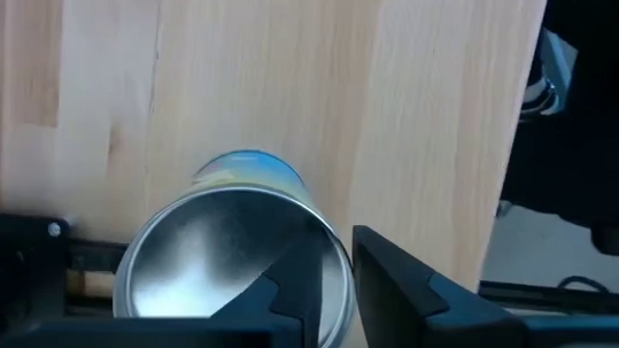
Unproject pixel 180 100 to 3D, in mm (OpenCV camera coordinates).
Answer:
(-113, -64, 324)

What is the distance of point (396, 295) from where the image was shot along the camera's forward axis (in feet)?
0.226

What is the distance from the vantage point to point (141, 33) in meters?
0.311

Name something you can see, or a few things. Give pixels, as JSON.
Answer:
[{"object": "blue-label can", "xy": [233, 272]}]

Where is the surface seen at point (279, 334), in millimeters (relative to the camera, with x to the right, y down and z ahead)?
(-3, 16, 37)

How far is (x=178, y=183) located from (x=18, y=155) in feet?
0.448

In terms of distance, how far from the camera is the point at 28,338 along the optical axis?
0.114ft

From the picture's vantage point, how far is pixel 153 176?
1.085 ft

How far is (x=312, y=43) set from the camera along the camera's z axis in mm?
186

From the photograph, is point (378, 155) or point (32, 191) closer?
point (378, 155)

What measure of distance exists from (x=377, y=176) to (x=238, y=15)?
207 millimetres

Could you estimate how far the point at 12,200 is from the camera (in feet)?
1.041

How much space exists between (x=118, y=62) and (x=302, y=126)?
0.212 m

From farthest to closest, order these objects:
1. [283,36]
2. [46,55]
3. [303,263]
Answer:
[46,55] → [283,36] → [303,263]

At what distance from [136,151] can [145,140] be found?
0.041ft

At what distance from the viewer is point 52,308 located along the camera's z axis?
0.313 m

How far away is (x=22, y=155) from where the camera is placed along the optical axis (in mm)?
313

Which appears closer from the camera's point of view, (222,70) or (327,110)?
(327,110)
